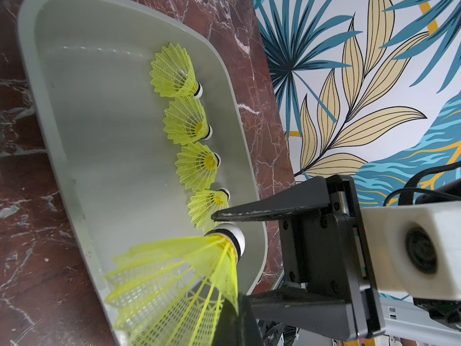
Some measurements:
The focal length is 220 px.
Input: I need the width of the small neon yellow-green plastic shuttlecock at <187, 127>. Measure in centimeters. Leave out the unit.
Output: 6.0
